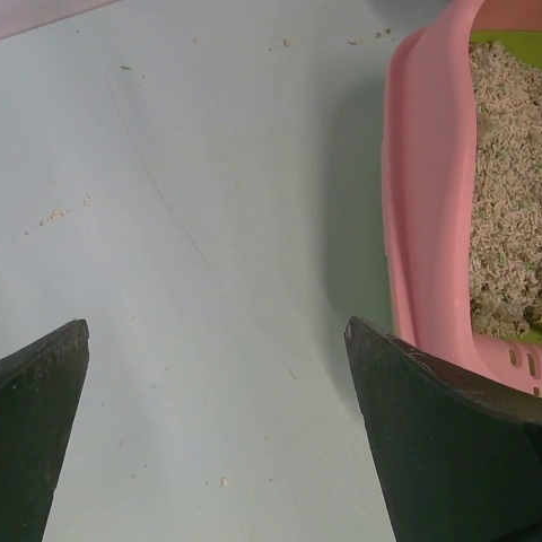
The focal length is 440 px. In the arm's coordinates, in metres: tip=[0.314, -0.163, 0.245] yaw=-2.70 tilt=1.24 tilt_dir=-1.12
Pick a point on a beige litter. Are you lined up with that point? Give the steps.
Beige litter: pixel (526, 202)
Going straight down, the gripper lands at: (226, 394)
Offset right in the image ≈ 0.270 m
Offset up in the image ≈ 0.159 m
Image right, in the arm's axes = (cos(yaw), sin(yaw)) = (cos(-2.70), sin(-2.70)) = (-0.904, -0.427)
Image up, in the arm's axes = (-sin(yaw), cos(yaw)) = (0.427, -0.904)
Move = offset right × image right + offset up × image up = 0.270 × (-0.904, -0.427) + 0.159 × (0.427, -0.904) = (-0.176, -0.259) m
New position = tip + move = (0.314, -0.163) + (-0.176, -0.259) = (0.138, -0.422) m
Length of the move = √((-0.176)² + (-0.259)²) = 0.313 m
Lined up (within 0.02 m)? 0.313 ≥ 0.02, so no
